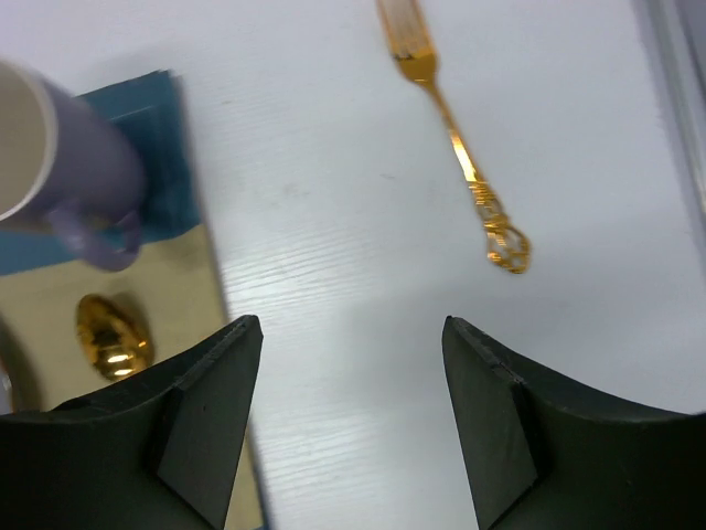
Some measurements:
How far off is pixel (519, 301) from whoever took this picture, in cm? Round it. 27 cm
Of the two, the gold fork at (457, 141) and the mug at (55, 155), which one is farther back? the gold fork
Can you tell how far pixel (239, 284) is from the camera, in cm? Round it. 28 cm
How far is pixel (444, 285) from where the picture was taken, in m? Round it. 0.28 m
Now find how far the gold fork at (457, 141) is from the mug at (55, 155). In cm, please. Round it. 22 cm
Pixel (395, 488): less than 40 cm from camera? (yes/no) yes
